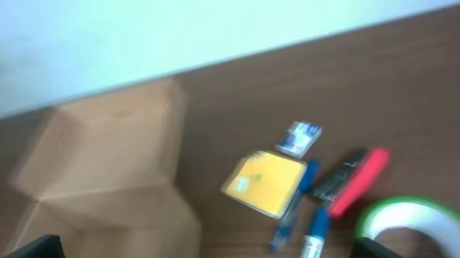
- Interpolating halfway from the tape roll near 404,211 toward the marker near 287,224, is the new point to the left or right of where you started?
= left
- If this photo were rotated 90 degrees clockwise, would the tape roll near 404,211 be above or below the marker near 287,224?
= below
